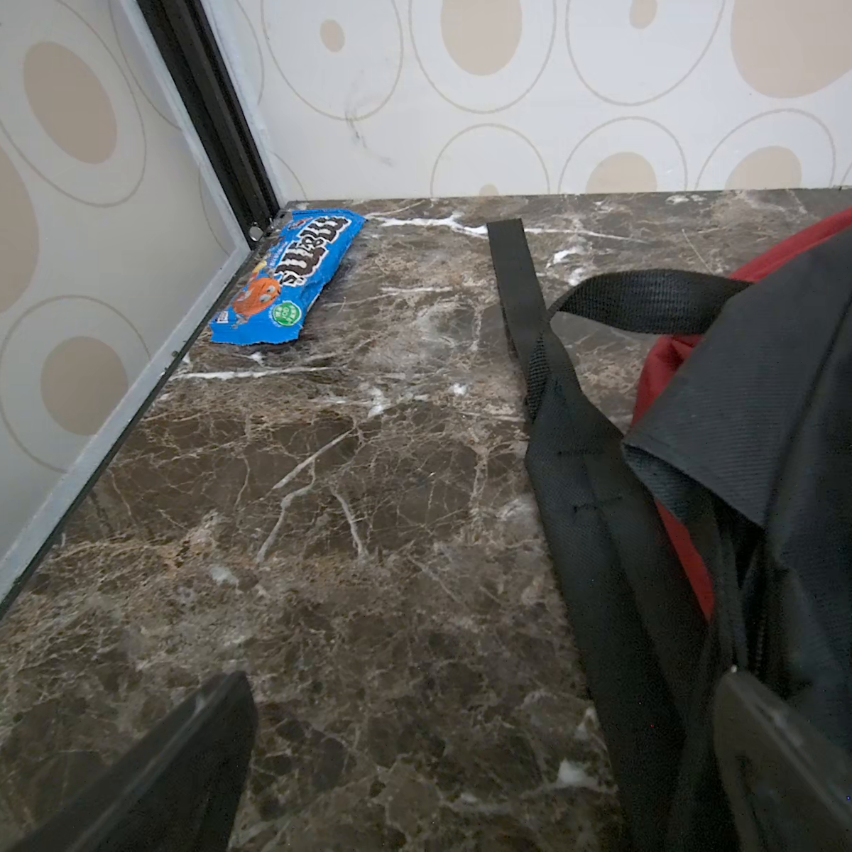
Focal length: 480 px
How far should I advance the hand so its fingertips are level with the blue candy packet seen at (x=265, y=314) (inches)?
About 8.5 inches, forward only.
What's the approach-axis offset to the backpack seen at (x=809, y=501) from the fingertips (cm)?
Around 4.6 centimetres to go.
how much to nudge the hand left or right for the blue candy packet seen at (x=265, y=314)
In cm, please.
For the blue candy packet seen at (x=265, y=314): 12.7 centimetres to the left.
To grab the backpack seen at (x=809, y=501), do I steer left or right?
Right, I think.
